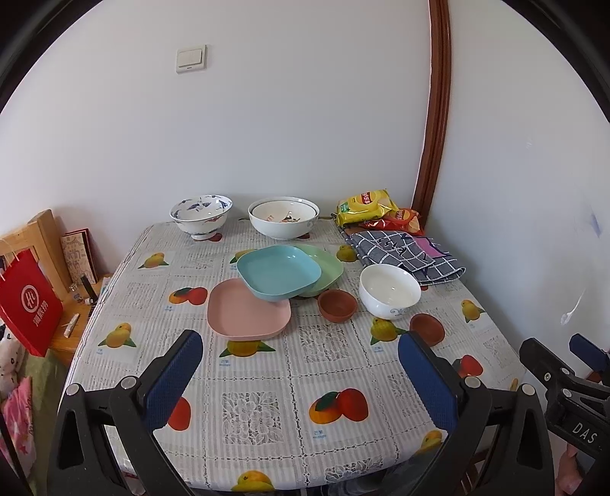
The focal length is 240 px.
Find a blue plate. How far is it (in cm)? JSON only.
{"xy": [278, 269], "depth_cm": 46.5}
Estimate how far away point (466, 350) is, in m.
0.350
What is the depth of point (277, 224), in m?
0.562
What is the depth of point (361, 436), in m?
0.243
